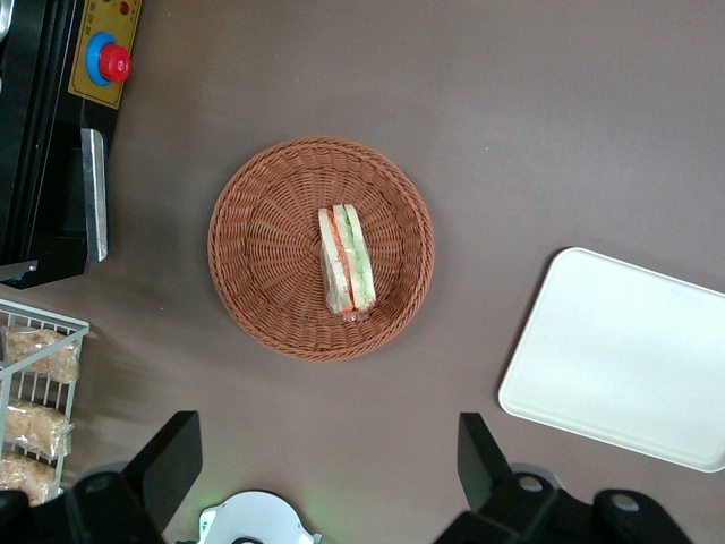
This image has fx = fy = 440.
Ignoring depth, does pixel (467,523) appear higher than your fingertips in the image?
no
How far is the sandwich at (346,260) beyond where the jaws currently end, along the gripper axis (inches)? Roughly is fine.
15
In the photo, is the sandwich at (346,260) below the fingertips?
no
